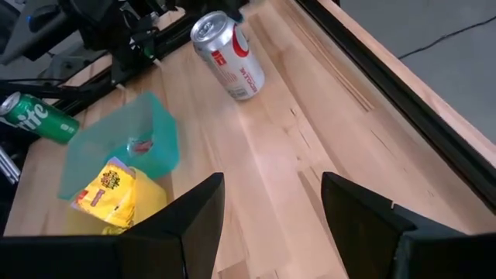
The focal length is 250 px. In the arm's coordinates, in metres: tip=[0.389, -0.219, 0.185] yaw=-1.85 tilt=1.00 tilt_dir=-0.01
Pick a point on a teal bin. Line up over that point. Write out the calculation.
Teal bin: pixel (133, 136)
Spot straight below the gripper: (336, 252)
Offset right in the picture ≈ -0.328 m
Offset up in the picture ≈ 0.222 m
Picture right, in the arm's axes = (cos(yaw), sin(yaw)) = (cos(-1.85), sin(-1.85)) = (-0.276, -0.961)
Picture up, in the arm's axes = (-sin(yaw), cos(yaw)) = (0.961, -0.276)
Move = offset right · picture right + offset up · picture up = -0.328 · (-0.276, -0.961) + 0.222 · (0.961, -0.276) = (0.304, 0.254) m
Goal = tip + move = (0.389, -0.219) + (0.304, 0.254) = (0.693, 0.035) m
Distance to move = √(0.304² + 0.254²) = 0.396 m
Already lined up (within 0.02 m)? 0.396 ≥ 0.02, so no
